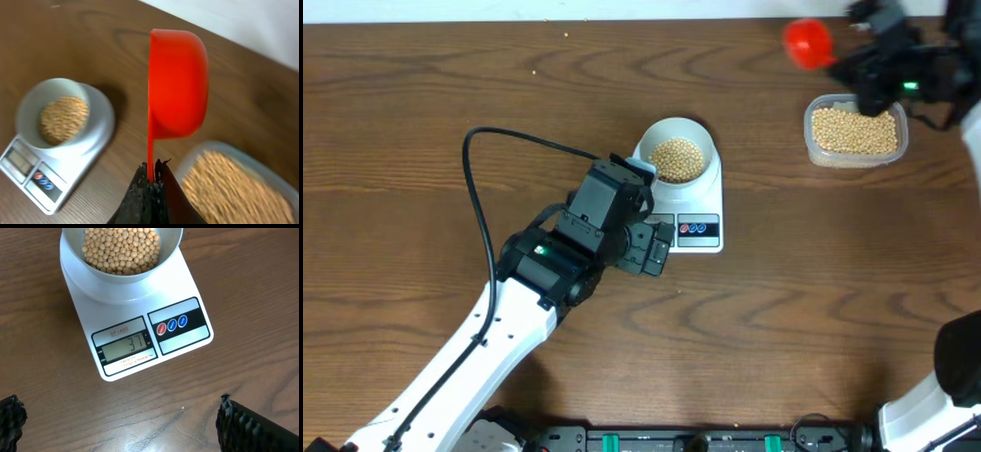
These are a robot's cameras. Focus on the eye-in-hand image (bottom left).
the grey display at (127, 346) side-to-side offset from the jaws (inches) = right 0.2
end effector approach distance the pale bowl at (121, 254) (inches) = 6.8
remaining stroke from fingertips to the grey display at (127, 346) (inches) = 5.9
